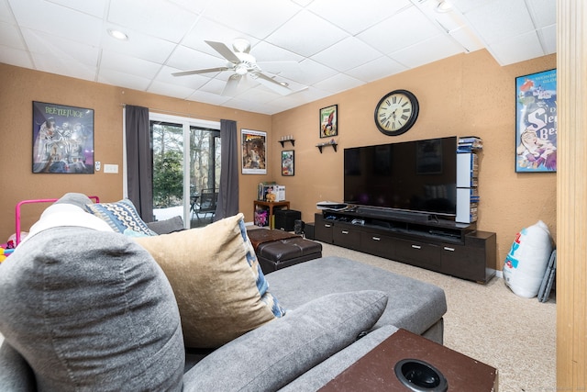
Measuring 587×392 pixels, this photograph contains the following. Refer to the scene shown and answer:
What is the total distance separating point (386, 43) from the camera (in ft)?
9.71

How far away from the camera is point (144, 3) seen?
228cm

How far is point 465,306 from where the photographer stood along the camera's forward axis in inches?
89.0

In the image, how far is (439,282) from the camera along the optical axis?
2.76 metres

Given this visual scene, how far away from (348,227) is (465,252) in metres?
1.54

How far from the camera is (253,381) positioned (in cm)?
63

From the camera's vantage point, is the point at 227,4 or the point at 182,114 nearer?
the point at 227,4

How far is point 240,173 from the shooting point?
561 cm

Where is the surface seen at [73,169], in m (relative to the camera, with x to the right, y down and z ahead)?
(-3.15, -0.38, 3.85)

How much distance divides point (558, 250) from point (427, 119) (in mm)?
3154

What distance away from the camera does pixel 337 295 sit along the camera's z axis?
971mm

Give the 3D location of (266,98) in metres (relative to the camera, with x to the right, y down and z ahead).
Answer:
(-0.49, -1.78, 4.91)

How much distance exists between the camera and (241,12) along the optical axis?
2.41 m

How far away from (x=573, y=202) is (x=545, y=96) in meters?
2.73

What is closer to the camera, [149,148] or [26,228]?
[26,228]

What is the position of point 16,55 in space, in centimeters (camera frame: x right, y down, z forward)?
(-326, -165, 316)

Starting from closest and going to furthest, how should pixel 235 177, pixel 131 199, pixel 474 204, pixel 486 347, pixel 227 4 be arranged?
pixel 486 347
pixel 227 4
pixel 474 204
pixel 131 199
pixel 235 177

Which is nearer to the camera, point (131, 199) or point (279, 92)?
point (279, 92)

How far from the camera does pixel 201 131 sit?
17.1 feet

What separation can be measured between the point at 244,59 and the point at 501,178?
9.84ft

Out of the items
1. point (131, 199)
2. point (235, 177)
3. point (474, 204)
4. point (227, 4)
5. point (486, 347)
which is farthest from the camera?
point (235, 177)

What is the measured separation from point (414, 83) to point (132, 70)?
12.4ft

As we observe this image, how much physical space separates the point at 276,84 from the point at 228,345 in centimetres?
299
